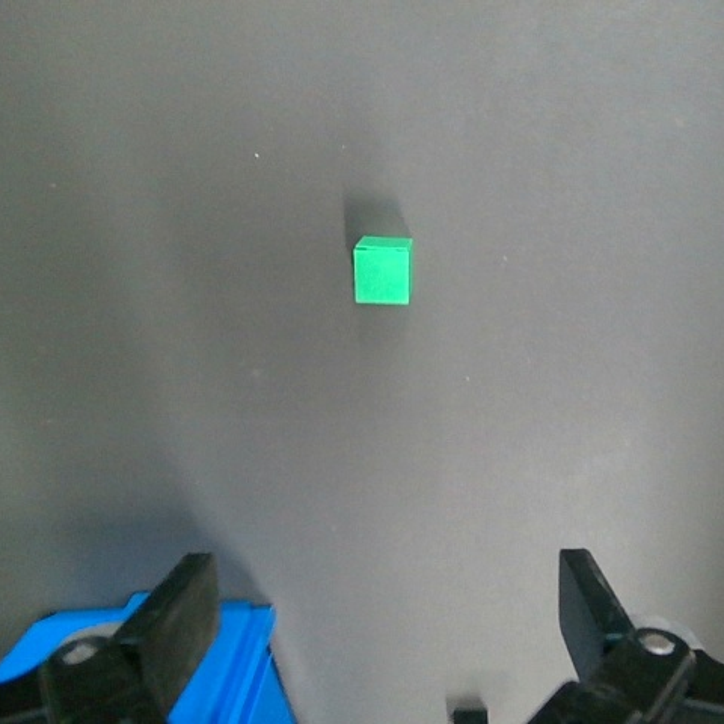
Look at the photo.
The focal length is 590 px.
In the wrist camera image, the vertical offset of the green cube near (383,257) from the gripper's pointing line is 115 millimetres up.
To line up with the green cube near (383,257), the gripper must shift left.
